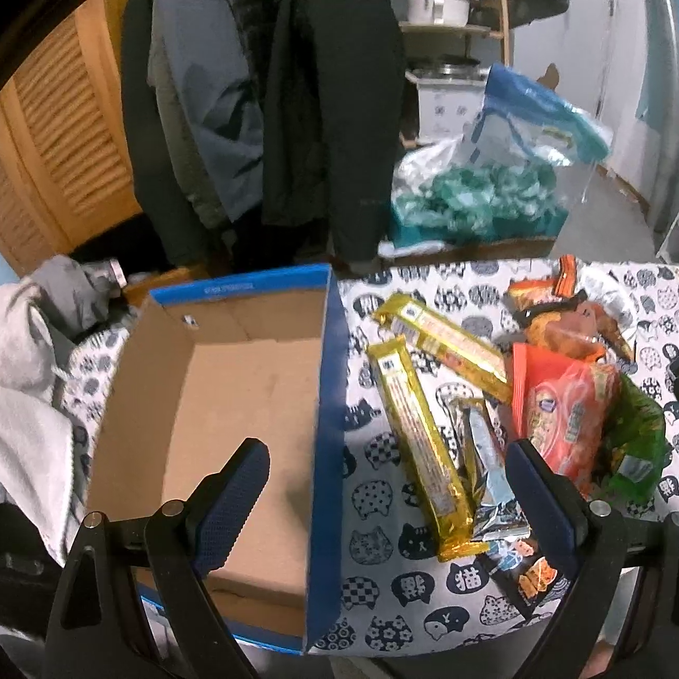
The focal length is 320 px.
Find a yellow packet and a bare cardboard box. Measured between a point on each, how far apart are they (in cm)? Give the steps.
Yellow packet: at (429, 331), depth: about 33.0 cm
Bare cardboard box: at (223, 361), depth: about 37.0 cm
Gap across the image: about 25.3 cm
Depth gap = 37.0 - 33.0 = 4.0 cm
Distance = sqrt(gap across the image^2 + depth gap^2) = sqrt(25.3^2 + 4.0^2) = 25.6 cm
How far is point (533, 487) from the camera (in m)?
0.082
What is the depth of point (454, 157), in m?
0.556
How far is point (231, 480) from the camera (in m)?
0.080
